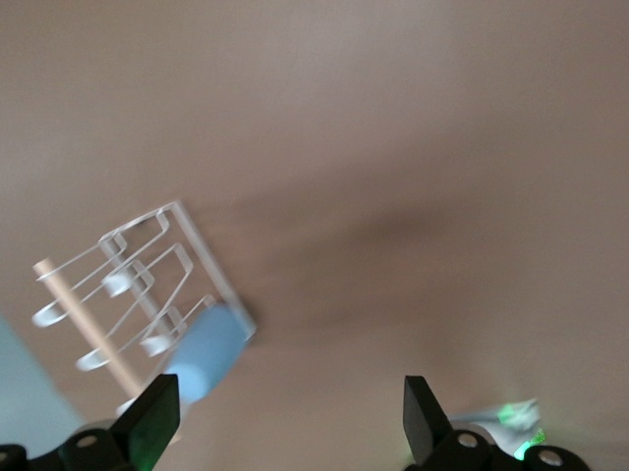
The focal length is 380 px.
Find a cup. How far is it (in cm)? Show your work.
Location: (205, 349)
Endpoints: (181, 336), (228, 371)
Apparent size = √((228 - 181)² + (371 - 336)²) = 59 px
Actual size ≈ 7.5 cm
Depth = focal length · actual size / apparent size = 380 · 7.5 / 59 = 48.3 cm
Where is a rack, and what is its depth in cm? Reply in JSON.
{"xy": [186, 231], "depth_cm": 52.6}
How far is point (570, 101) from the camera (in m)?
0.424
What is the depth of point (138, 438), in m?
0.118
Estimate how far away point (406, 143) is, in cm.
45.7
